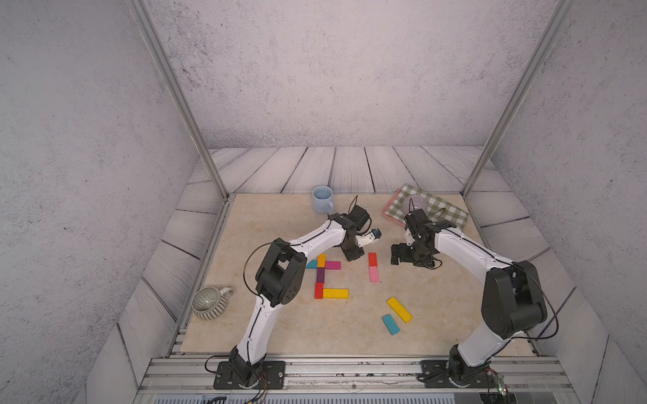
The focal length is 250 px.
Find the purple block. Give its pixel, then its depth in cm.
(320, 271), 96.2 cm
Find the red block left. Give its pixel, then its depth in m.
(318, 286), 0.937 m
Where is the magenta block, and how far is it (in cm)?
(330, 265), 98.4 cm
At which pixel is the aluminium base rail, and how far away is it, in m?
(303, 374), 0.759 m
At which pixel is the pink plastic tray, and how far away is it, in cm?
(394, 198), 120.7 cm
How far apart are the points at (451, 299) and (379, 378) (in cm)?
36.6
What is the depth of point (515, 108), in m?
0.919
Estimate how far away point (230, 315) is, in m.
0.874
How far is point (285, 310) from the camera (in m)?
0.877
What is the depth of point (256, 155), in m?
1.110
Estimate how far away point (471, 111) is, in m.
0.961
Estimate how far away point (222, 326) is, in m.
0.848
